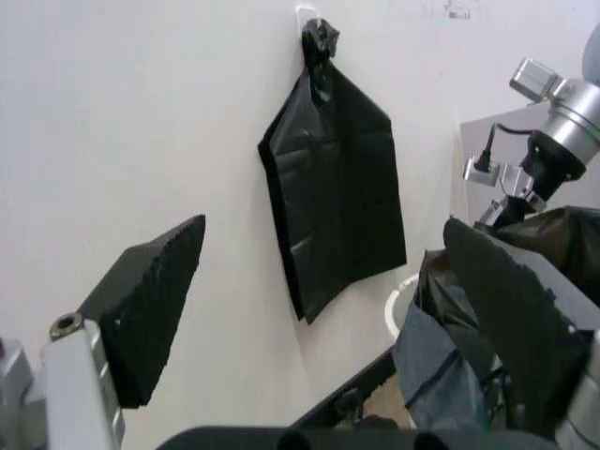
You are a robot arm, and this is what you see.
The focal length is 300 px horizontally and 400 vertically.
- Figure out whether the surface at (x=410, y=347) or the surface at (x=15, y=326) is nearer the camera.
- The surface at (x=410, y=347) is in front.
- Figure out whether the surface at (x=223, y=52) or the surface at (x=292, y=366) is nearer the camera.
- The surface at (x=223, y=52) is in front.
- Figure out whether the surface at (x=76, y=92) or the surface at (x=234, y=233) is nearer the camera.
- The surface at (x=76, y=92) is in front.
- Depth estimate for the surface at (x=218, y=322), please. [cm]
- The camera is 52.0 cm from the surface at (x=218, y=322).
- Between the surface at (x=218, y=322) and the surface at (x=76, y=92), how far is it, in cm?
- Somewhere around 32.7 cm.
